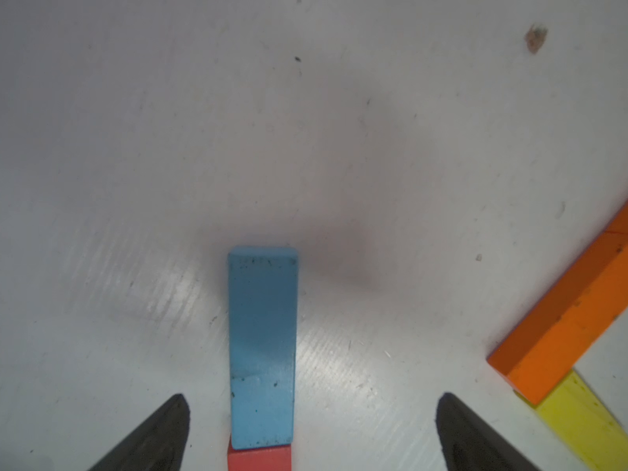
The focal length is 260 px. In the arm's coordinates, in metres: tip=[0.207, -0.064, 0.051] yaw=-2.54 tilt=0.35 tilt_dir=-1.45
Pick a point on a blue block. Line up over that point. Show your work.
Blue block: at (263, 269)
Where the gripper would land: (289, 360)
Gap right in the image: about -0.011 m
Gap up in the image: about 0.040 m
Image right, in the arm's axes = (cos(yaw), sin(yaw)) = (cos(-2.54), sin(-2.54)) = (-0.824, -0.566)
Image up, in the arm's axes = (-sin(yaw), cos(yaw)) = (0.566, -0.824)
Move = gap right * image right + gap up * image up = -0.011 * (-0.824, -0.566) + 0.040 * (0.566, -0.824) = (0.032, -0.027) m
Goal = tip + move = (0.207, -0.064) + (0.032, -0.027) = (0.239, -0.091) m
Length of the move = sqrt(0.032^2 + (-0.027)^2) = 0.042 m
Lined up before moving (within 0.02 m)? 0.042 >= 0.02, so no
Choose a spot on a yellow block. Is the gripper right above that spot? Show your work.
Yellow block: at (572, 411)
Where the gripper would land: (289, 360)
Gap right in the image: about 0.163 m
Gap up in the image: about -0.044 m
Image right, in the arm's axes = (cos(yaw), sin(yaw)) = (cos(-2.54), sin(-2.54)) = (-0.824, -0.566)
Image up, in the arm's axes = (-sin(yaw), cos(yaw)) = (0.566, -0.824)
Move = gap right * image right + gap up * image up = 0.163 * (-0.824, -0.566) + (-0.044) * (0.566, -0.824) = (-0.159, -0.056) m
Goal = tip + move = (0.207, -0.064) + (-0.159, -0.056) = (0.048, -0.120) m
Length of the move = sqrt((-0.159)^2 + (-0.056)^2) = 0.169 m
Lined up (within 0.02 m)? 0.169 >= 0.02, so no
